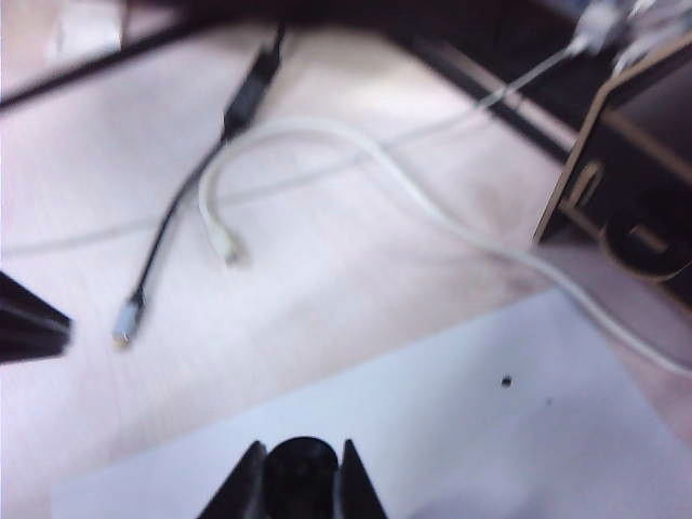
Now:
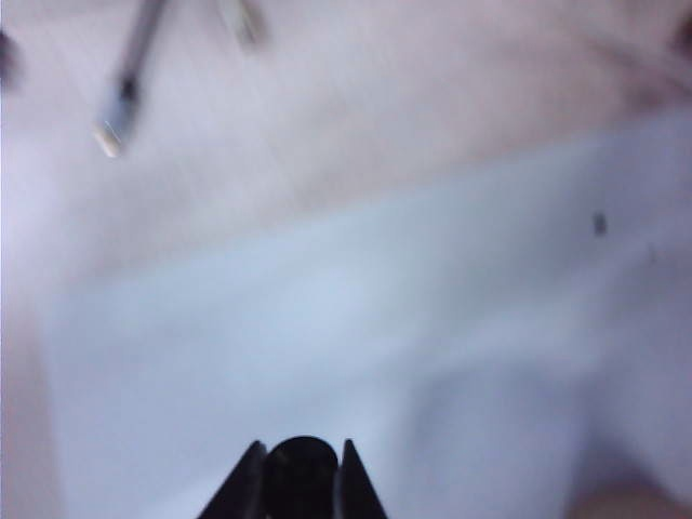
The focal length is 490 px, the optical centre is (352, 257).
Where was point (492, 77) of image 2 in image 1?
[413, 277]
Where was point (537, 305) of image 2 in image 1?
[469, 450]
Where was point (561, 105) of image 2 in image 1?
[465, 294]
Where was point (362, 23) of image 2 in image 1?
[317, 244]
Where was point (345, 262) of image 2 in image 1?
[314, 427]
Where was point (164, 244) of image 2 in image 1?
[162, 425]
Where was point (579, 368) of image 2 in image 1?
[508, 501]
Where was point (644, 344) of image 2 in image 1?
[555, 475]
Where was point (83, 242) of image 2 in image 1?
[92, 429]
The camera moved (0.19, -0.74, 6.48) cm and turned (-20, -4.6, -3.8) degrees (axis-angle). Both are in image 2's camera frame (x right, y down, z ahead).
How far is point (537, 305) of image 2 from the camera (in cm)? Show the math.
Match in image 1: (469, 450)
Lens distortion: small
Without the rotation = (469, 450) rotated by (20, 4.6, 3.8) degrees = (495, 280)
Parallax in x = 495 − 537 = -42 px
Pixels from centre = 495 − 352 = 143 px
Depth = (focal length × move right − pixels from centre × move ahead) / parallax = (490 × 0.19 − 143 × 6.48) / (-42) = (93.1 − 926.64) / (-42) = -833.54 / (-42) = 19.8 cm
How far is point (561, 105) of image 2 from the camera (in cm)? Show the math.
Match in image 1: (465, 294)
Lens distortion: small
Without the rotation = (465, 294) rotated by (20, 4.6, 3.8) degrees = (515, 128)
Parallax in x = 515 − 561 = -46 px
Pixels from centre = 515 − 352 = 163 px
Depth = (focal length × move right − pixels from centre × move ahead) / parallax = (490 × 0.19 − 163 × 6.48) / (-46) = (93.1 − 1056.24) / (-46) = -963.14 / (-46) = 20.9 cm
